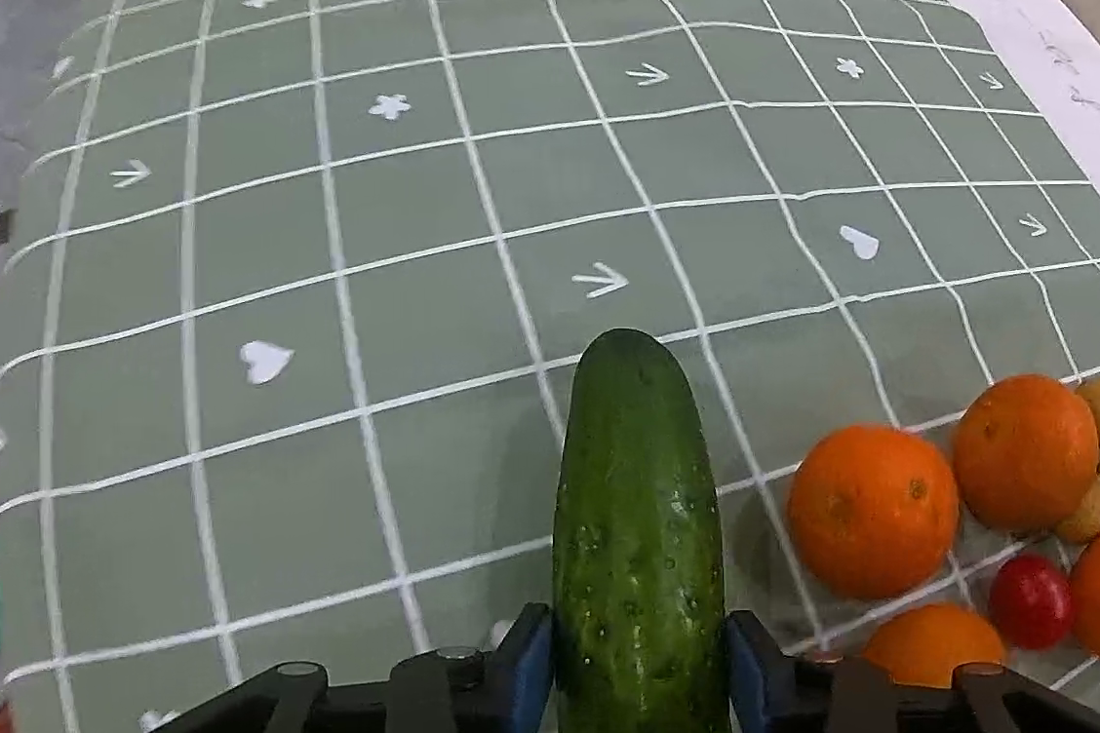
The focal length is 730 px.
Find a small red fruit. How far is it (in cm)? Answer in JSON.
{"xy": [1030, 595], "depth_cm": 18.5}
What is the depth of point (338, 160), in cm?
21.3
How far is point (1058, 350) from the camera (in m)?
0.248
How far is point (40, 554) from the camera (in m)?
0.145
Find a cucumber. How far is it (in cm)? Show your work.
Position in the image: (640, 547)
Opposite edges: (553, 583), (722, 574)
Span in the image = √((722 - 553)² + (583 - 574)²) = 169 px
True span ≈ 3.4 cm
Distance = focal length · true span / span in the image = 730 · 3.4 / 169 = 14.7 cm
